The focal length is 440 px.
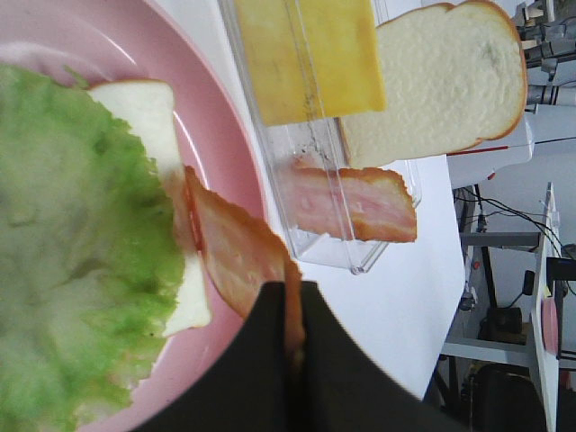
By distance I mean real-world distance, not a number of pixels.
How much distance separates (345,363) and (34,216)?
109 mm

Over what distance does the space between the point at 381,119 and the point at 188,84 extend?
182mm

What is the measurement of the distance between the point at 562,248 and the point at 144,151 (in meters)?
2.483

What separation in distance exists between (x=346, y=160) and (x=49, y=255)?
262mm

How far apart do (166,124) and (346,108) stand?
0.318 ft

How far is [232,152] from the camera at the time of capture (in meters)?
0.214

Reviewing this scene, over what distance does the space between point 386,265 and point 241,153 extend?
26.4 centimetres

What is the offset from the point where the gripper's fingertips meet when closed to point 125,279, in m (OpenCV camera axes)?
(-0.057, -0.002, 0.039)

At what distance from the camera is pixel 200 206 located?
17.2 cm

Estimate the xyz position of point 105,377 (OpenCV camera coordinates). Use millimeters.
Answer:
(-63, 63, 156)

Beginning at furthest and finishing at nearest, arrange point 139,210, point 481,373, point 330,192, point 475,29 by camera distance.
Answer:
point 481,373 > point 475,29 > point 330,192 > point 139,210

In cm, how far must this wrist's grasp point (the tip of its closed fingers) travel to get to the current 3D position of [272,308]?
2.2

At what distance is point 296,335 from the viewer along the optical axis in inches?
3.54

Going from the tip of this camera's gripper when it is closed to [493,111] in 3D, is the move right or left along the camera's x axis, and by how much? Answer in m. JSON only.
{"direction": "right", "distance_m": 0.141}

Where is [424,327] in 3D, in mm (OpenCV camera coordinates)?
(158, 150, 512)

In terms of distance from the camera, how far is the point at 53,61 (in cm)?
16.8

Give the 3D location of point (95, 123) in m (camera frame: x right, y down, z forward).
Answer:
(-0.066, -0.025, 0.155)

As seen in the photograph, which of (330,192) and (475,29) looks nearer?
(330,192)

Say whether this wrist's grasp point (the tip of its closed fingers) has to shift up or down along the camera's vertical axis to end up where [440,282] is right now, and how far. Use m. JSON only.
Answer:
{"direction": "down", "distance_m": 0.077}

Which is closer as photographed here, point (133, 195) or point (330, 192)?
point (133, 195)

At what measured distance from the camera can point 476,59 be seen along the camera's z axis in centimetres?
29.7

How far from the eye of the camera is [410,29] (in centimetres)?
30.7

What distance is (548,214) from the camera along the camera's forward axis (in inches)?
81.07

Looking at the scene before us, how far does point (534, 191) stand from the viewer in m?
2.788

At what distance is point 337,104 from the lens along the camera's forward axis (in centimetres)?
23.7

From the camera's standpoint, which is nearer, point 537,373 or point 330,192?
point 330,192

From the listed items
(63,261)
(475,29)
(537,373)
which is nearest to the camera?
(63,261)
